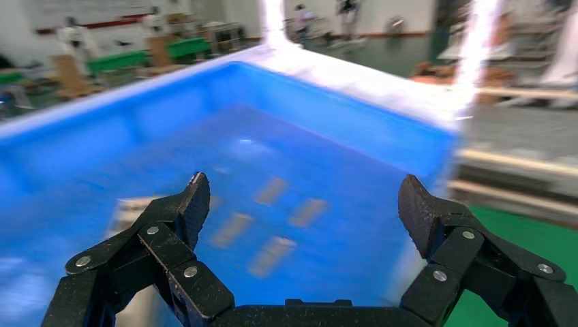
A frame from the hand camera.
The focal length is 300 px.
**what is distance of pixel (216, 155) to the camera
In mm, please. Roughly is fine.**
390 millimetres

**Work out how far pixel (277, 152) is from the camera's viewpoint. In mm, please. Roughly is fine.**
405 millimetres

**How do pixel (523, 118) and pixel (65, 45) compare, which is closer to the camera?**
pixel (523, 118)

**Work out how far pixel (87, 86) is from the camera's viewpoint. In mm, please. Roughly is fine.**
4605 millimetres

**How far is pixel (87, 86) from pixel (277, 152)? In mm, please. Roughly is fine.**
5395 millimetres

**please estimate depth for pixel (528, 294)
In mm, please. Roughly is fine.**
88 millimetres

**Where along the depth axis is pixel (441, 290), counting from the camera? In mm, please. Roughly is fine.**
78 millimetres

